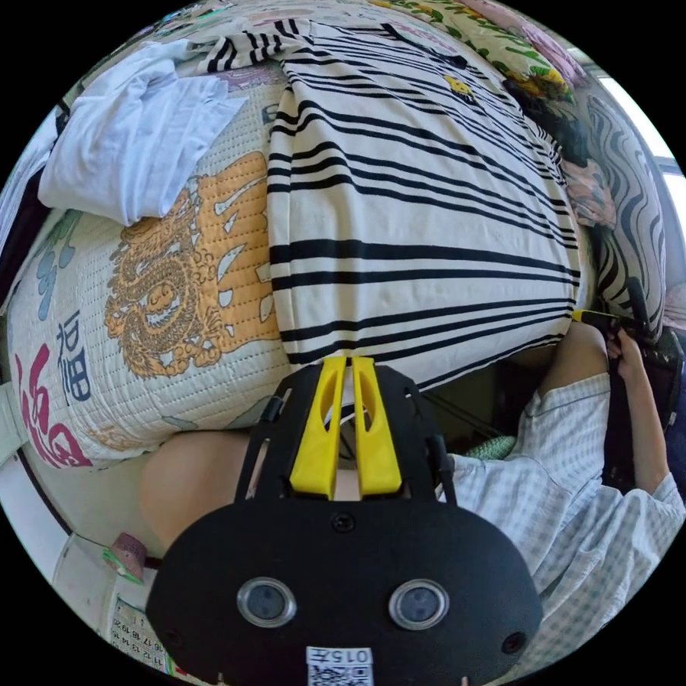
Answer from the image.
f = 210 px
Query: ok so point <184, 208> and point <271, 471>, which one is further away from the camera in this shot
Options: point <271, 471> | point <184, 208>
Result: point <184, 208>
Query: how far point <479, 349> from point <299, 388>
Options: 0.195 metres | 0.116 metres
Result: 0.195 metres
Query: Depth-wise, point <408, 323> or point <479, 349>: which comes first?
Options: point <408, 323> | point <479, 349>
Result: point <408, 323>
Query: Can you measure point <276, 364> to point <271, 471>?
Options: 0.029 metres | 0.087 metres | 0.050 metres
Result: 0.087 metres
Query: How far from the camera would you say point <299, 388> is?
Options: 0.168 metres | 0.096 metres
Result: 0.096 metres
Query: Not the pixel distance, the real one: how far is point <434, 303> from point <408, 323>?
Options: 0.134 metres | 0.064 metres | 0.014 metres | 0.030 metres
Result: 0.030 metres
